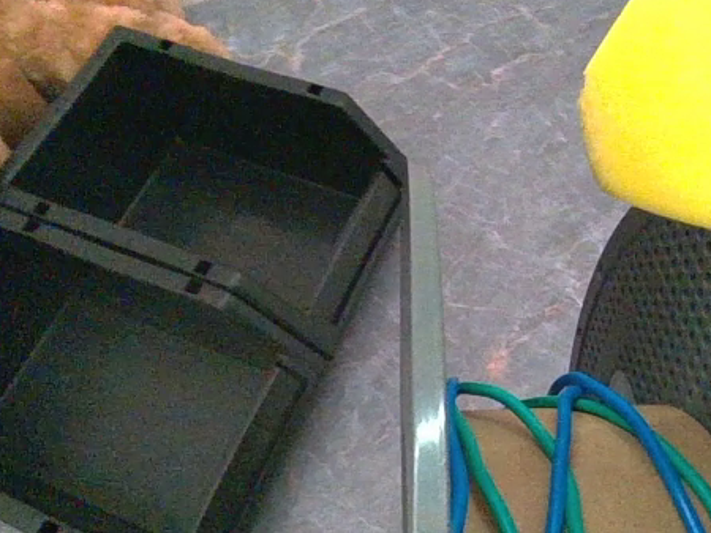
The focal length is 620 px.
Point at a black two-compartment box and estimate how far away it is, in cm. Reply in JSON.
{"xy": [150, 283], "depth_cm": 28.0}
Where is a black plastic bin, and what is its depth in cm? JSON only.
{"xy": [119, 399], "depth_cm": 33.7}
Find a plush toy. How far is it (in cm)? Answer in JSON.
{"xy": [18, 27], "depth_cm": 32.5}
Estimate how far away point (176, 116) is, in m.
0.379
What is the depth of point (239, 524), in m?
0.282
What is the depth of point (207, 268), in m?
0.279
